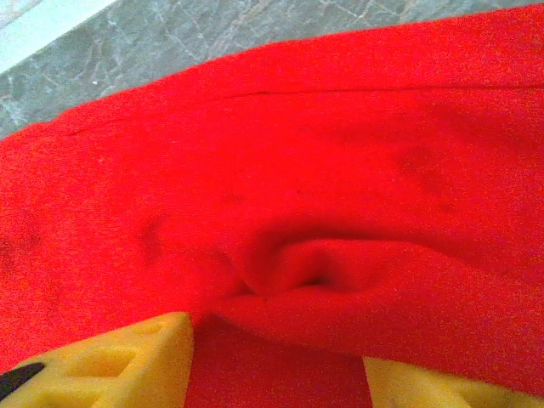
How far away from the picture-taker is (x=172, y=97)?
11.2cm

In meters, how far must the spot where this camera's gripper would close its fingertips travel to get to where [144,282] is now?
0.043

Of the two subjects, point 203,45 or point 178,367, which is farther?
point 203,45

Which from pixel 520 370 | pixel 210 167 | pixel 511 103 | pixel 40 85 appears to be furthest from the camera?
pixel 40 85

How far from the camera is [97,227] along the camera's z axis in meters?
0.109

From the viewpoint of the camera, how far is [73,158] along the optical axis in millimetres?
116

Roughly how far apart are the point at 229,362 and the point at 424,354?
5.6cm

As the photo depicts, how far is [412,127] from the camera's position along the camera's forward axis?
0.287 ft

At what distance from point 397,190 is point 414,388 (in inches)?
1.80

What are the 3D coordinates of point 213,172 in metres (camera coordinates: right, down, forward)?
(-0.019, -0.009, 0.101)

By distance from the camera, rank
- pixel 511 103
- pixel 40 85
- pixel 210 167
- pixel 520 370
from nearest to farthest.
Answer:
pixel 520 370
pixel 511 103
pixel 210 167
pixel 40 85

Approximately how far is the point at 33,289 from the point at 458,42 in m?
0.155

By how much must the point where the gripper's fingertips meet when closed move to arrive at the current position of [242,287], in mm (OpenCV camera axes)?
(-10, -10, 2)

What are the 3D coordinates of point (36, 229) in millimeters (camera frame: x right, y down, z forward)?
(-85, 10, 116)

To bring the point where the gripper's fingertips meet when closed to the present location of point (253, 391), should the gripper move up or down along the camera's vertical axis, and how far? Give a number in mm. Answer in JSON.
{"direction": "down", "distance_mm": 20}

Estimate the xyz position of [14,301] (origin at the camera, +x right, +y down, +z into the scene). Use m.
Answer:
(-0.093, 0.036, 0.117)

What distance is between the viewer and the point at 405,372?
6.5 centimetres

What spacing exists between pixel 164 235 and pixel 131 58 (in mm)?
66

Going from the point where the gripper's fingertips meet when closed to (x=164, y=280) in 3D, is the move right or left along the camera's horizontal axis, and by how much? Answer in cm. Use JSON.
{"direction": "left", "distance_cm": 3.4}

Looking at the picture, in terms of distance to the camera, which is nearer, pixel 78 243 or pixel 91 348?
pixel 91 348

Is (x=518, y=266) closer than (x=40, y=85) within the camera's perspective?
Yes

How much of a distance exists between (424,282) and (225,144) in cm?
6.6

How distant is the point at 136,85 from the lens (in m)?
0.117

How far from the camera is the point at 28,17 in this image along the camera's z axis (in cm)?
13.5

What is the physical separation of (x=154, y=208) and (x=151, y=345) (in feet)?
0.149

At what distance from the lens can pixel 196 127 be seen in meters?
0.106

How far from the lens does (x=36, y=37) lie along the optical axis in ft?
0.434
